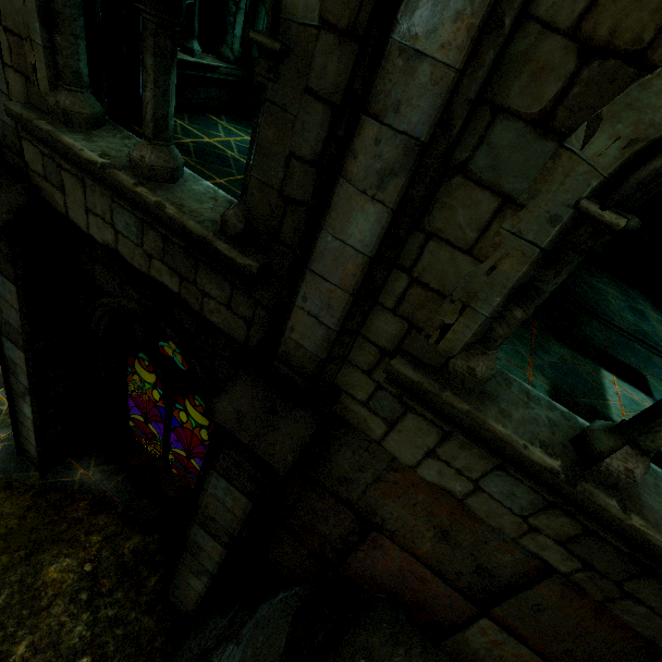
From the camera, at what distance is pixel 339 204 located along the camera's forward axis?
1927 mm

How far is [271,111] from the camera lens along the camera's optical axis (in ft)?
6.62

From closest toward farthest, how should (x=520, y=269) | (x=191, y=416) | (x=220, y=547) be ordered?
1. (x=520, y=269)
2. (x=220, y=547)
3. (x=191, y=416)

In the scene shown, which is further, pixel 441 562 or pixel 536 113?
pixel 441 562

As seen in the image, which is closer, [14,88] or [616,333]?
[14,88]

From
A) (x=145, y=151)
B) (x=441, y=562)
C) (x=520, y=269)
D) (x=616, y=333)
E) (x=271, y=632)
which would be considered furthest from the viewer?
(x=616, y=333)

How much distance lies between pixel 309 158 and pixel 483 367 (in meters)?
1.64

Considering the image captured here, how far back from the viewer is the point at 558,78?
1382mm

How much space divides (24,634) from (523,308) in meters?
7.18

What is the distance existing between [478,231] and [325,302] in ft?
3.27

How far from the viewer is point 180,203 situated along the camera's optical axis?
105 inches

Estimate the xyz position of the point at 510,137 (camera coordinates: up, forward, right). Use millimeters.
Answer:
(865, 1545, 802)

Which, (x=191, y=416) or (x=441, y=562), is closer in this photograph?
(x=441, y=562)

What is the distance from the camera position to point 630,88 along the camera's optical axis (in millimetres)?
1299

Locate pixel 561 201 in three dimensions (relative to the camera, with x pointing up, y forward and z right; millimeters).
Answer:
(582, 1557, 1040)

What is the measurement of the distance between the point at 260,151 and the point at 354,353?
57.8 inches

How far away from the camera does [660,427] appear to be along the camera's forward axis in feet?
6.01

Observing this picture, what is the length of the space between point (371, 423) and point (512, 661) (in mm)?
2543

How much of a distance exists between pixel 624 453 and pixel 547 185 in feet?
5.15

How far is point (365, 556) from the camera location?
3.41m

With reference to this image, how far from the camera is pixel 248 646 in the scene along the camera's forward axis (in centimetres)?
343

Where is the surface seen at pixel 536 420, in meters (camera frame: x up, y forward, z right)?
(-0.58, 2.24, 1.33)

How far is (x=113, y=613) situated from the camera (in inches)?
201
